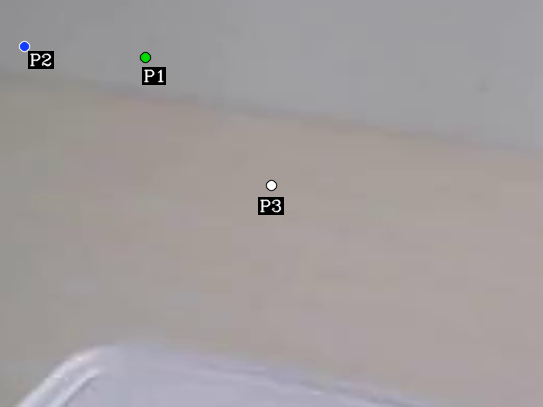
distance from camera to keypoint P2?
79.1 cm
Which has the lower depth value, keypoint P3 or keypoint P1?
Keypoint P3
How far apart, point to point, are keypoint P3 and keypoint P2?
25.1 cm
